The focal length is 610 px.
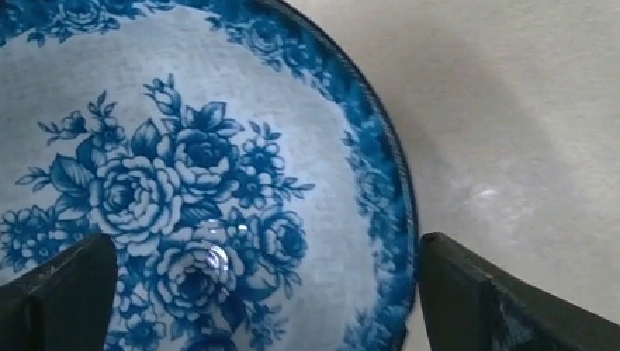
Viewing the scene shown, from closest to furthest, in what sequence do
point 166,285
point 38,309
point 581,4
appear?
point 38,309
point 166,285
point 581,4

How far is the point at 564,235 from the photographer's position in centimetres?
19.9

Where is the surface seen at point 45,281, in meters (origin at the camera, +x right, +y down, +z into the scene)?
(-0.047, 0.019, 0.104)

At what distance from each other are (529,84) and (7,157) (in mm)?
146

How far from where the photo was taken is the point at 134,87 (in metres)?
0.136

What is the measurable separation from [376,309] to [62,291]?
0.204 feet

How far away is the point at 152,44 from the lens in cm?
13.2

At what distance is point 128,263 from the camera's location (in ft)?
0.480

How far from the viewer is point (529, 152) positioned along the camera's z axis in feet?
0.638

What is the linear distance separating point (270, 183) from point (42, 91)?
0.179 feet

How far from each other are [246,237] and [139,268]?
28 mm

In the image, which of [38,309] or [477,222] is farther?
[477,222]

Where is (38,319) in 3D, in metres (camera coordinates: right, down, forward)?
(-0.044, 0.023, 0.096)

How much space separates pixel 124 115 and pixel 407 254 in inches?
2.77

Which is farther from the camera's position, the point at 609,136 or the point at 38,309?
the point at 609,136

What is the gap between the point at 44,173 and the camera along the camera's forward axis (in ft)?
0.455

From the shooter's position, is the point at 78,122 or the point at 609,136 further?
the point at 609,136

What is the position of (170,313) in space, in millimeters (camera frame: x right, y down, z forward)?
(-34, 33, 146)

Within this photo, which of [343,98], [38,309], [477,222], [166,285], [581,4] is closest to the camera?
[38,309]

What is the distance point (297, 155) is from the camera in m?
0.135

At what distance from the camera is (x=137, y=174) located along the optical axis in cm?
14.3

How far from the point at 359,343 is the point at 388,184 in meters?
0.034

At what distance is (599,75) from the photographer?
0.584 ft
